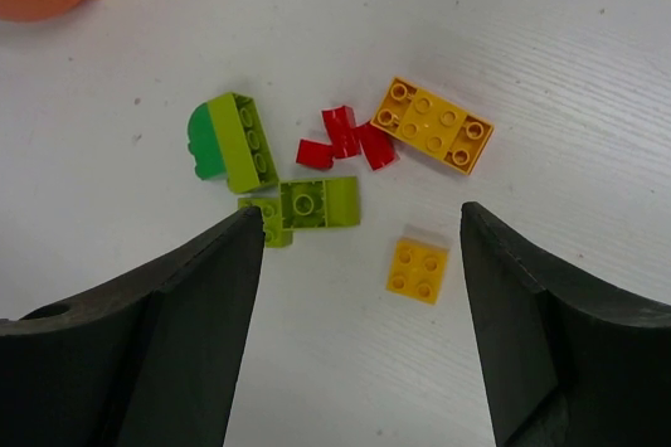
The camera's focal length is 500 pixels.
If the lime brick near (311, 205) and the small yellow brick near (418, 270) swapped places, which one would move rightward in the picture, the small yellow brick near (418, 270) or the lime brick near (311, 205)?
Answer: The lime brick
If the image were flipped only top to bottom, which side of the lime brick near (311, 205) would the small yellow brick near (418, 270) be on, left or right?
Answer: Right
